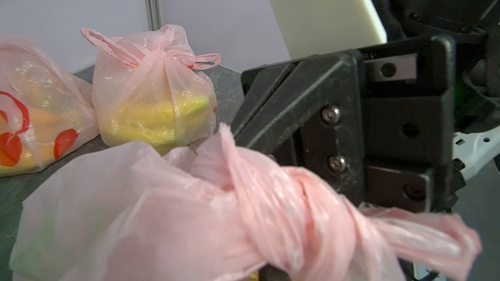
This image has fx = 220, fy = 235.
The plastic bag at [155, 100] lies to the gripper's left.
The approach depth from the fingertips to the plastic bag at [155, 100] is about 284 mm.
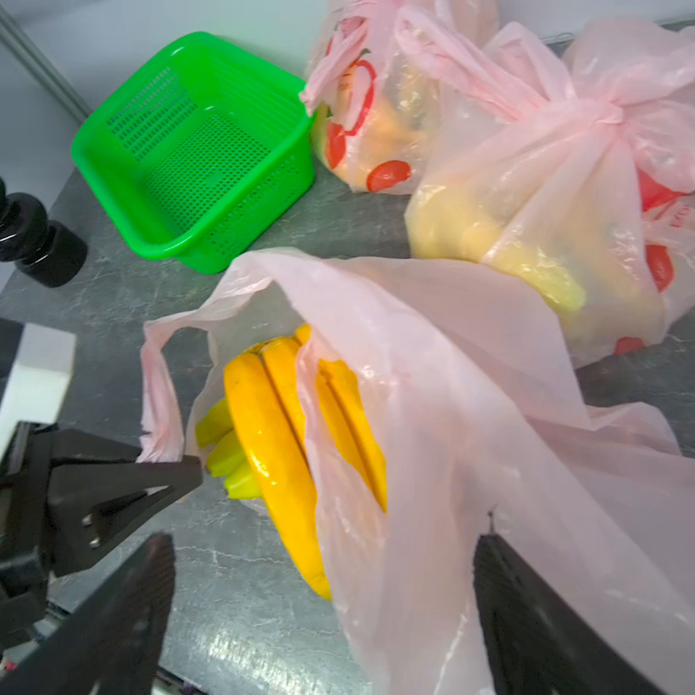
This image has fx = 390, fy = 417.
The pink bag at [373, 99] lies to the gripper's right.
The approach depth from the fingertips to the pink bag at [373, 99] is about 378 mm.
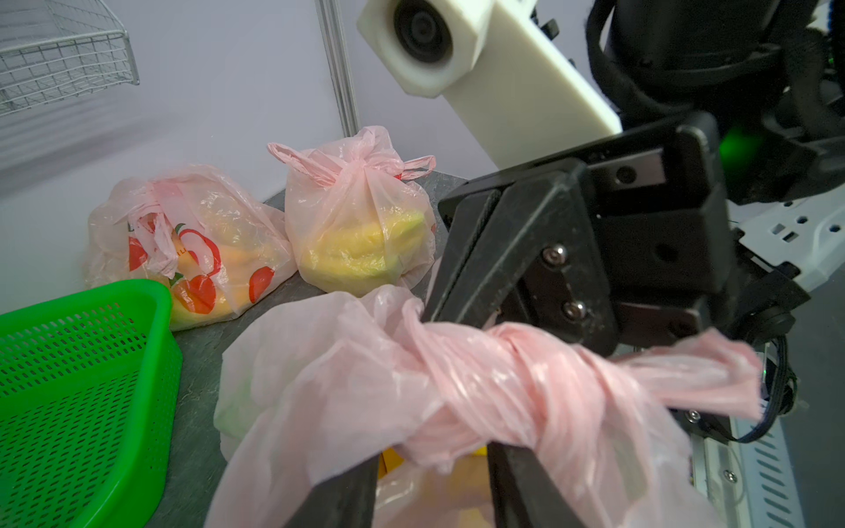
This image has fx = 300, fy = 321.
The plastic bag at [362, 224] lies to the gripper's left.
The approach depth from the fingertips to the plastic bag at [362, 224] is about 307 mm.
